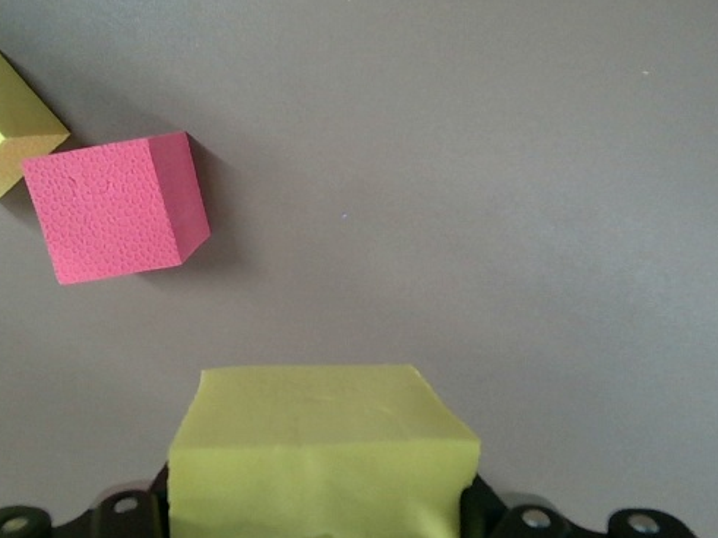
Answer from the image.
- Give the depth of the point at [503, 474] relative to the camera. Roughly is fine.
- 38 cm
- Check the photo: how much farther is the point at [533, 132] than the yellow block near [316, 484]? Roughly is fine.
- 20 cm
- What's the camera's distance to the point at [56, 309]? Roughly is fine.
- 33 cm
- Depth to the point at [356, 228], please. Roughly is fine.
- 33 cm
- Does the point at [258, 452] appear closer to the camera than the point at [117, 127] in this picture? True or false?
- True
